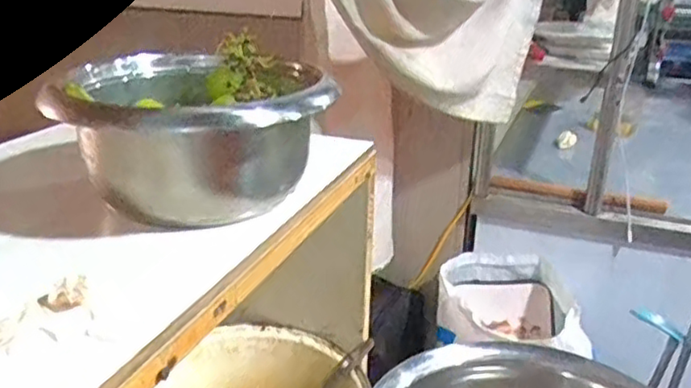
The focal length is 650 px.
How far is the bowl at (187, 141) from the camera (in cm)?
46.7
